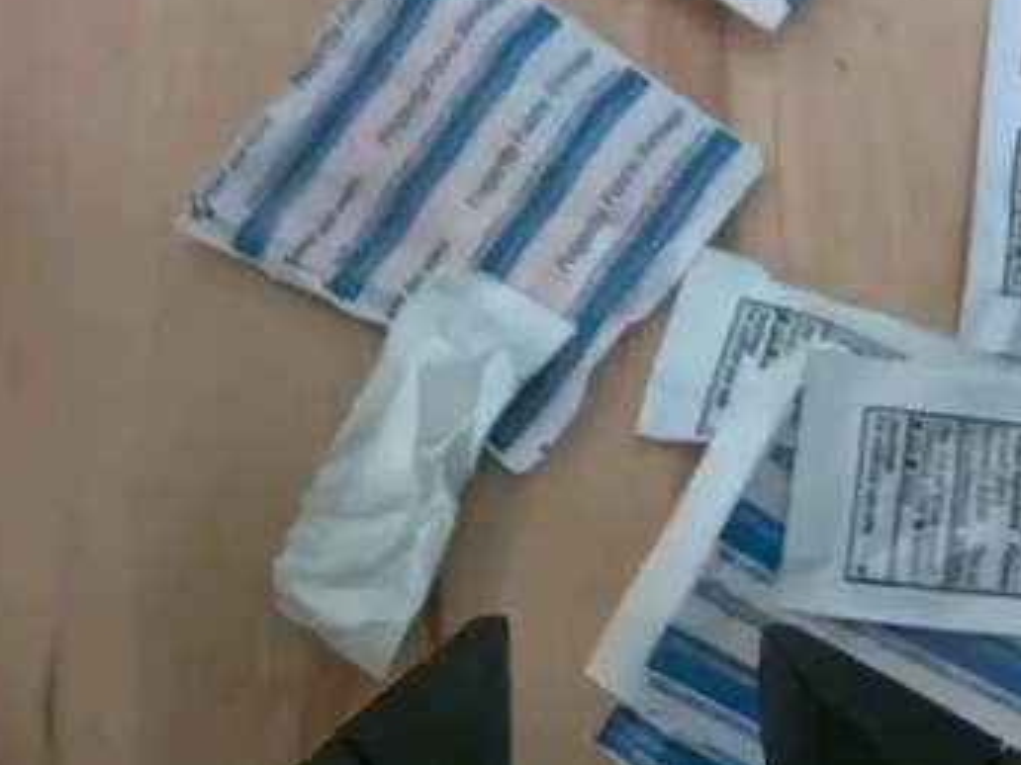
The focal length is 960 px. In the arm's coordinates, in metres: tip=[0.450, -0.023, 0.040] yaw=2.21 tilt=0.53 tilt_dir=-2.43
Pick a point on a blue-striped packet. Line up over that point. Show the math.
Blue-striped packet: at (698, 692)
Where the gripper would land: (640, 663)
Error right in the image ≈ 0.008 m
Error up in the image ≈ -0.005 m
Image right, in the arm's axes = (cos(yaw), sin(yaw)) = (cos(2.21), sin(2.21)) = (-0.597, 0.803)
Image up, in the arm's axes = (-sin(yaw), cos(yaw)) = (-0.803, -0.597)
Move = error right * image right + error up * image up = 0.008 * (-0.597, 0.803) + (-0.005) * (-0.803, -0.597) = (-0.001, 0.009) m
Goal = tip + move = (0.450, -0.023) + (-0.001, 0.009) = (0.449, -0.014) m
Distance to move = sqrt((-0.001)^2 + 0.009^2) = 0.009 m
Lined up already (within 0.02 m)? 0.009 < 0.02, so yes
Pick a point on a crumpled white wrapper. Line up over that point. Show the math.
Crumpled white wrapper: at (402, 487)
Where the gripper would land: (640, 663)
Error right in the image ≈ -0.033 m
Error up in the image ≈ 0.024 m
Image right, in the arm's axes = (cos(yaw), sin(yaw)) = (cos(2.21), sin(2.21)) = (-0.597, 0.803)
Image up, in the arm's axes = (-sin(yaw), cos(yaw)) = (-0.803, -0.597)
Move = error right * image right + error up * image up = -0.033 * (-0.597, 0.803) + 0.024 * (-0.803, -0.597) = (0.000, -0.041) m
Goal = tip + move = (0.450, -0.023) + (0.000, -0.041) = (0.450, -0.064) m
Distance to move = sqrt(0.000^2 + (-0.041)^2) = 0.041 m
Lined up already (within 0.02 m)? 0.041 >= 0.02, so no
